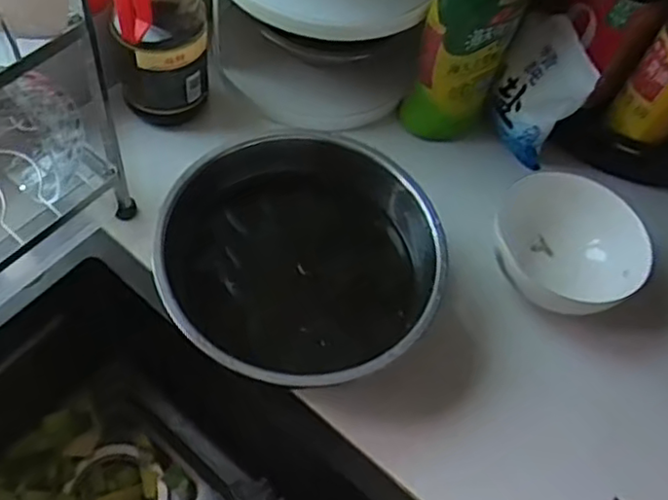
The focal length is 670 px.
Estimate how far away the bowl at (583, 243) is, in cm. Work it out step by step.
Endpoints: (495, 243), (652, 244)
Actual span ≈ 13.8 cm
Span in pixels = √((652 - 495)² + (244 - 243)²) = 157 px
Depth = focal length × actual span / span in pixels = 670 × 13.8 / 157 = 58.9 cm
